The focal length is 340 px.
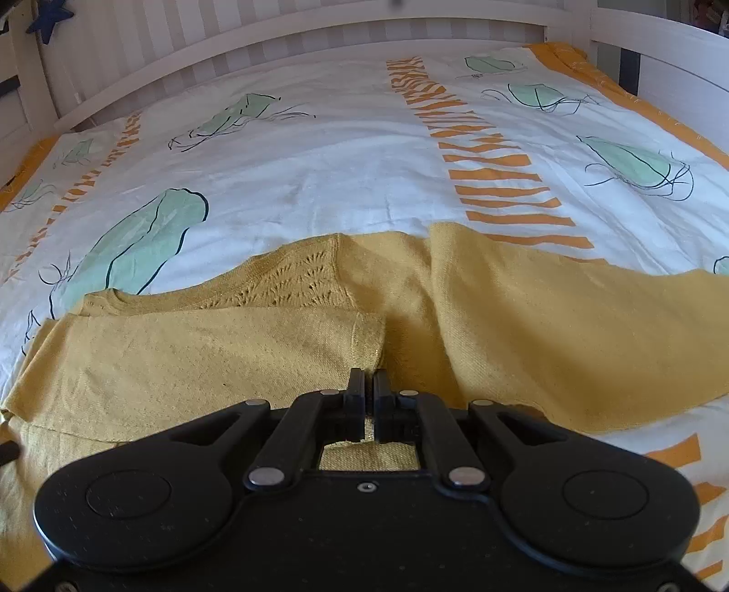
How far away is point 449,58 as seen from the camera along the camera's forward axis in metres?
0.717

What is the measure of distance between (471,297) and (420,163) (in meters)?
0.210

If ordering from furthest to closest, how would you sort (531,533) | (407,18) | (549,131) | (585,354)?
(407,18), (549,131), (585,354), (531,533)

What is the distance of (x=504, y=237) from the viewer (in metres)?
0.231

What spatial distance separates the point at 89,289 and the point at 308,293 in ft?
0.949

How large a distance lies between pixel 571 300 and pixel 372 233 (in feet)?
0.482

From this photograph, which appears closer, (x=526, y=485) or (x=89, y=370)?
(x=526, y=485)

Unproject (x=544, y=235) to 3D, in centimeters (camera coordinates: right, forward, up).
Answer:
(13.4, 23.2, 4.8)

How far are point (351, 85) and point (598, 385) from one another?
77.3 cm

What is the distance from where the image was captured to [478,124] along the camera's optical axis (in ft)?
1.361

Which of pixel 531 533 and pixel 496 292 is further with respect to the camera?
pixel 496 292

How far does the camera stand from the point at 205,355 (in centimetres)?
19.3

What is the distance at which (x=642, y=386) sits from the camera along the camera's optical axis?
130mm

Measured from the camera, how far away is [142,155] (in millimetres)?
625

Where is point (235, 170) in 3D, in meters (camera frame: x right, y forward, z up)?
(-0.180, 0.411, 0.173)

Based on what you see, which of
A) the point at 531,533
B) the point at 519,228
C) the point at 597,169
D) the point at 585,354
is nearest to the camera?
the point at 531,533

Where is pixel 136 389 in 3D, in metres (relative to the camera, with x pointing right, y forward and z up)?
(-0.153, 0.180, -0.060)

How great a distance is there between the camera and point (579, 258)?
21.0cm

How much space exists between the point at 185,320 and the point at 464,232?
0.199 metres

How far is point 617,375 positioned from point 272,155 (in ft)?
1.465

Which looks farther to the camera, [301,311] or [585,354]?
[301,311]

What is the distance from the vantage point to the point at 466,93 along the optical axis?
526 mm

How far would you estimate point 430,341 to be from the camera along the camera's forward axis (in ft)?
0.589
